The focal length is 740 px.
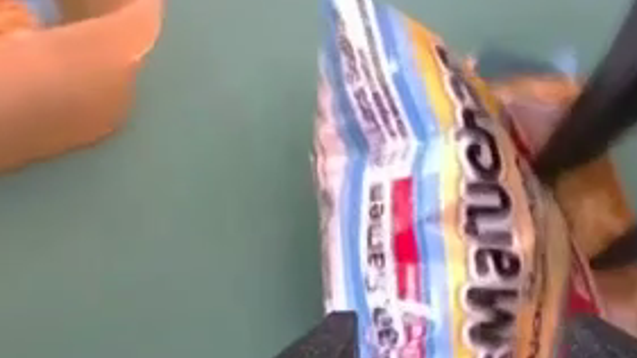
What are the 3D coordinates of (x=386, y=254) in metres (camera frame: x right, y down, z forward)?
(0.015, 0.017, 0.159)

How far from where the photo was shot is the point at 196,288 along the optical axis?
206 millimetres

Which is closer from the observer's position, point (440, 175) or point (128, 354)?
point (440, 175)

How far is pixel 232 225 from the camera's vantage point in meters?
0.215

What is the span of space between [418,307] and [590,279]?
0.061 metres

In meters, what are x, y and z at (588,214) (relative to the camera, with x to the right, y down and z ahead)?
(0.077, 0.010, 0.201)

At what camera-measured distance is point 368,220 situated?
164 millimetres

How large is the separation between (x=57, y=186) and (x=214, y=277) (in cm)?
5.0

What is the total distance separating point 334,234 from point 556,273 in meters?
0.054

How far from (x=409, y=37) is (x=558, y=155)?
0.058 meters

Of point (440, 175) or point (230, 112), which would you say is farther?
point (230, 112)

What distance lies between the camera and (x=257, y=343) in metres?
0.203

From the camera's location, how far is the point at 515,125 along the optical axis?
0.202m

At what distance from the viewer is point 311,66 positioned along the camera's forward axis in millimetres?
243

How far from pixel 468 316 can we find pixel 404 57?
6.3 cm

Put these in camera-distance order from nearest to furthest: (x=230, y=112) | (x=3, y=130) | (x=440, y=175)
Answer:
(x=440, y=175) → (x=3, y=130) → (x=230, y=112)

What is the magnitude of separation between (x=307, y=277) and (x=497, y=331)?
0.249ft

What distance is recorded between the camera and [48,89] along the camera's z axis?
0.176 meters

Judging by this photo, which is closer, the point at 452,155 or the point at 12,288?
the point at 452,155

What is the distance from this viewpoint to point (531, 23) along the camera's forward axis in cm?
26.8

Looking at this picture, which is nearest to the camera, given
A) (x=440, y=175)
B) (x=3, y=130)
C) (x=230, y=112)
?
(x=440, y=175)

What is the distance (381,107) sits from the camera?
0.170 metres

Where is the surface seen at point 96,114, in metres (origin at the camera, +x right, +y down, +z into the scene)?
(-0.058, -0.017, 0.201)
